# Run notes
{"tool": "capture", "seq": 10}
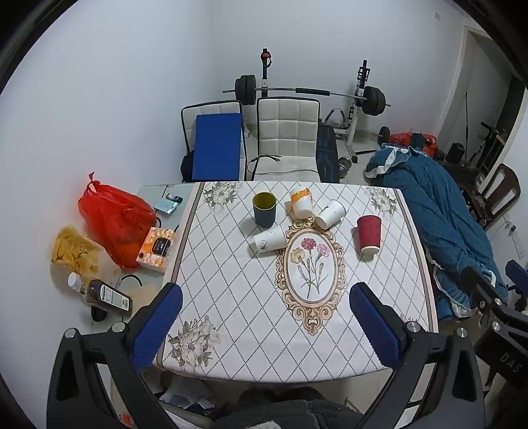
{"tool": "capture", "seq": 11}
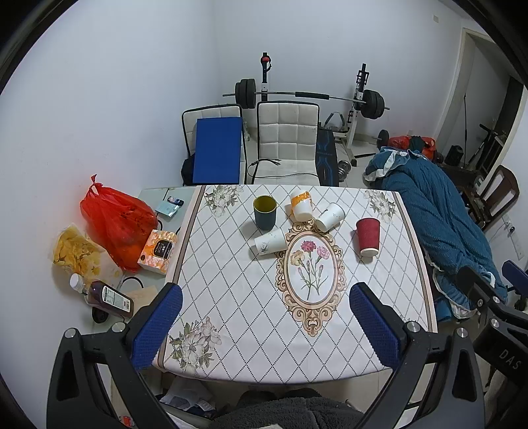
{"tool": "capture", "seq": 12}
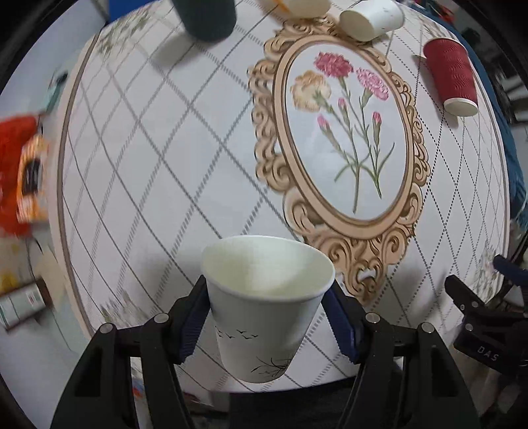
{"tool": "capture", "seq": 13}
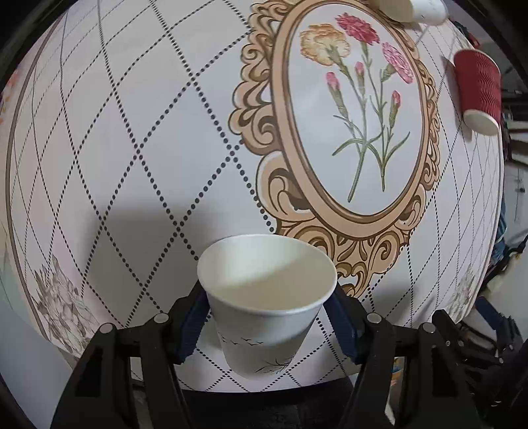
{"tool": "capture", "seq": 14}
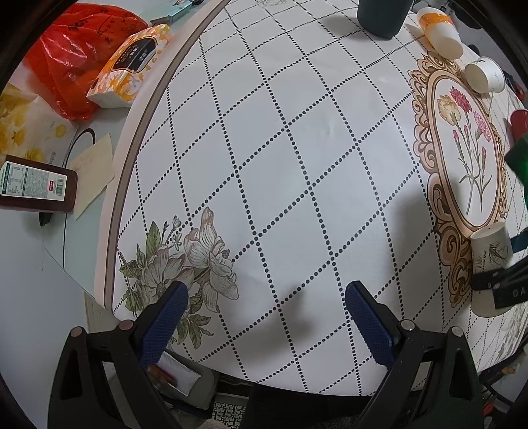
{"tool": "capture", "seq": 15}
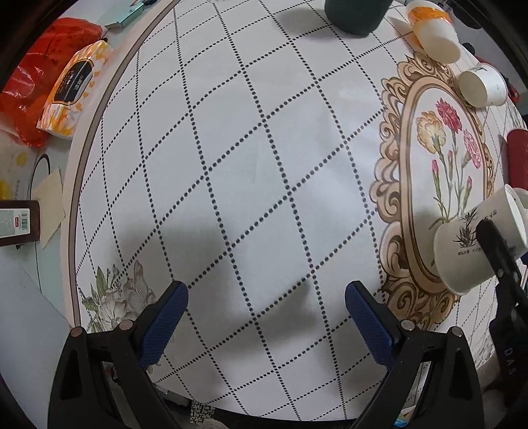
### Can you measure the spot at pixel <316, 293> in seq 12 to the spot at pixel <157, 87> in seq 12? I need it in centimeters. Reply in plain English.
~26.4 centimeters

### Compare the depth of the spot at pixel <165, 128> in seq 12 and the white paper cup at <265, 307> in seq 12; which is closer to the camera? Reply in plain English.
The nearer one is the white paper cup at <265, 307> in seq 12.

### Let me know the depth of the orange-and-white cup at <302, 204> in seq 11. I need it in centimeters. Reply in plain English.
Close to 65.8 centimeters.

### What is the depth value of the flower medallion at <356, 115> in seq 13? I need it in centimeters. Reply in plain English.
It's about 11.0 centimeters away.

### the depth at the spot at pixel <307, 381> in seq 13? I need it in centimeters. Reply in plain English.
Somewhere near 16.1 centimeters.

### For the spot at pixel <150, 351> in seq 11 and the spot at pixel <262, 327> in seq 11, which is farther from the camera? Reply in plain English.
I'd go with the spot at pixel <262, 327> in seq 11.

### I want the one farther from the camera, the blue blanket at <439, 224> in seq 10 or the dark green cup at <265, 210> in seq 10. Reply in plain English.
The blue blanket is further.

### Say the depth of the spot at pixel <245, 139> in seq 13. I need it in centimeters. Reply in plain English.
Around 10.5 centimeters.

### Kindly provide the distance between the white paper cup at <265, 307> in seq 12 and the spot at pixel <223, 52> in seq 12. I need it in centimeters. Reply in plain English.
About 26.0 centimeters, straight-line.

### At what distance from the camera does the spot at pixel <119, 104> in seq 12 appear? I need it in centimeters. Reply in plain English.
It's roughly 17.7 centimeters from the lens.

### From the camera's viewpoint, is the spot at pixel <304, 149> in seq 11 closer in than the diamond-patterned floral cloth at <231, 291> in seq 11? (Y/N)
N

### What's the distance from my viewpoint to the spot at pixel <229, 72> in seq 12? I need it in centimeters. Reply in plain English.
Somewhere near 17.6 centimeters.

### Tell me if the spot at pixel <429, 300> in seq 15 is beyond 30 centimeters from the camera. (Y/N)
N

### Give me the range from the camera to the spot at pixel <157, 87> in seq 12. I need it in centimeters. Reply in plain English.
Estimated at 17.6 centimeters.

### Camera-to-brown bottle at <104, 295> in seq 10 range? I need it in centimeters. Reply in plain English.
It's about 39.1 centimeters away.

